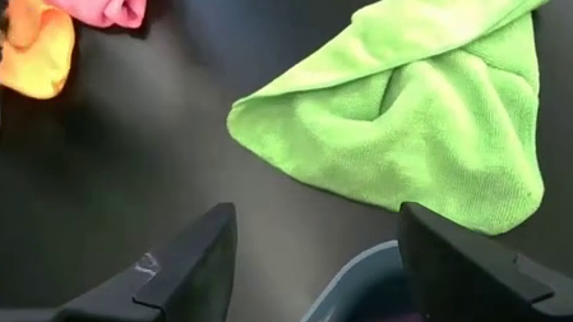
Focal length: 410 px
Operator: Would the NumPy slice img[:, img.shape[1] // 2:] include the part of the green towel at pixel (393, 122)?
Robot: Yes.
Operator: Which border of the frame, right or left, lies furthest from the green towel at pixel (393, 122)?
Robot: Left.
